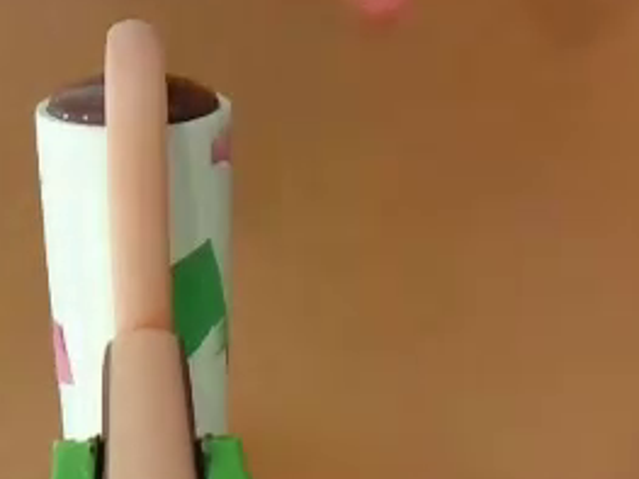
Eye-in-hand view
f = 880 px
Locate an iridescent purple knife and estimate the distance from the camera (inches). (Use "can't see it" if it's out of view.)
can't see it
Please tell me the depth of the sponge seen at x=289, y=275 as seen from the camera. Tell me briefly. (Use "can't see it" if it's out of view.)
can't see it
Locate a lint roller with one point. (Use "can't see it" if it's out of view.)
x=132, y=251
